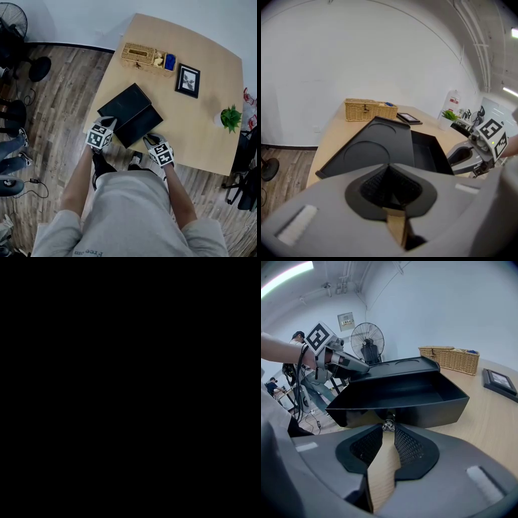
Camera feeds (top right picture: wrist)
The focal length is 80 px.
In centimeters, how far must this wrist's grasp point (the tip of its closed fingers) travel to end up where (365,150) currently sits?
5.6

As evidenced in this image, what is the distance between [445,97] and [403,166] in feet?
5.90

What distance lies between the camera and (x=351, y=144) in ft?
0.47

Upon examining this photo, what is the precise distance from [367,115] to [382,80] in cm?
61.6

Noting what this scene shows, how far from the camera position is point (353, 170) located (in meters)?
0.10

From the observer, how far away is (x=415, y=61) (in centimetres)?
76.8

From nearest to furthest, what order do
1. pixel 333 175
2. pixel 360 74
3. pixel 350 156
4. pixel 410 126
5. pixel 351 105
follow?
pixel 333 175
pixel 350 156
pixel 351 105
pixel 410 126
pixel 360 74

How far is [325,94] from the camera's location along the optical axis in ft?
1.99

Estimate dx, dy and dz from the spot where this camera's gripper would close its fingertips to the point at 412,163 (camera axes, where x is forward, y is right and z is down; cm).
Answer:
(2.2, 4.2, 1.5)

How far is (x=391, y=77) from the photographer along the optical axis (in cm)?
78.4

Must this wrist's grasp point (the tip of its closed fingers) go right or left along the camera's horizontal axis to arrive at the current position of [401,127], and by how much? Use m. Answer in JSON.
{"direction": "right", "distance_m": 0.039}

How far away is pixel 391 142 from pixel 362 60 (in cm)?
87.4

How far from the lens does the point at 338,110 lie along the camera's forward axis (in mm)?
469

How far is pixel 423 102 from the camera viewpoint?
3.812 feet

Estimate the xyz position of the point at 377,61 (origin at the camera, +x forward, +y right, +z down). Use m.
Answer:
(0.635, -0.123, -0.714)

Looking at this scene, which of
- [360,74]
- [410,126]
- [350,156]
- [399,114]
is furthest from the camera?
[360,74]

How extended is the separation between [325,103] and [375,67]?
2.209 feet

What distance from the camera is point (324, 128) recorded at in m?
0.78

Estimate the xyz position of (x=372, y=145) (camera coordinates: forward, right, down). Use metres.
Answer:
(0.154, -0.036, 0.036)

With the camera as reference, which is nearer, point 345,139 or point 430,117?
point 345,139

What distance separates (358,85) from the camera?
0.70 m

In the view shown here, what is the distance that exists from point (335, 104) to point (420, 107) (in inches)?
48.20

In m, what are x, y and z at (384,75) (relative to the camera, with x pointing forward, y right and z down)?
(0.746, -0.049, -0.600)

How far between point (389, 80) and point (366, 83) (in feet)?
0.87

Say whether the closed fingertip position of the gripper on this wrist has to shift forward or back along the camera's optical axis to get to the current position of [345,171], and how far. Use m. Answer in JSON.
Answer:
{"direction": "back", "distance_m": 0.019}

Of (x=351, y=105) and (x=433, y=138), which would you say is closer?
(x=433, y=138)

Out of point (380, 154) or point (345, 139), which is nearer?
point (380, 154)
